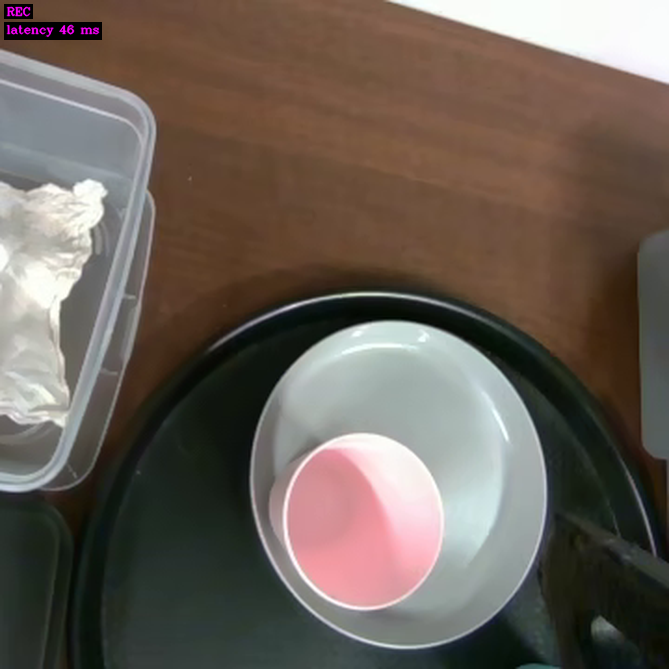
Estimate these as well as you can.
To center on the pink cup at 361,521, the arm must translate right.
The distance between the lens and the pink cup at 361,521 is 35.3 centimetres.
